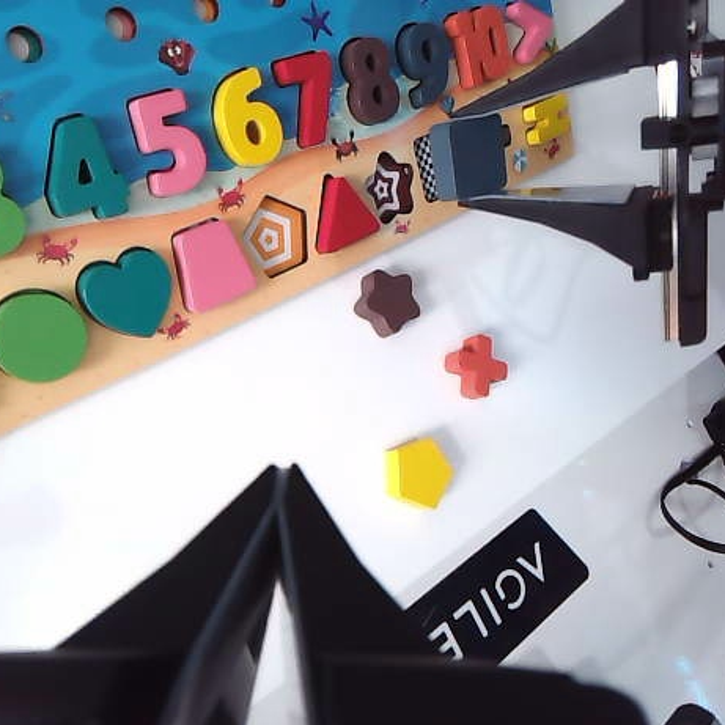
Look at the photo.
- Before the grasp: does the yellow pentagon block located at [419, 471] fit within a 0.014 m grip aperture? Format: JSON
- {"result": false}
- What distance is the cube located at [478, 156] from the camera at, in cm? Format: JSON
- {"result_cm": 29}
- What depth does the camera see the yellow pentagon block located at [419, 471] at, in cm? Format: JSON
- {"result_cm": 33}
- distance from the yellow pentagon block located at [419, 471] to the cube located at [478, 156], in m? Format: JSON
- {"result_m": 0.14}
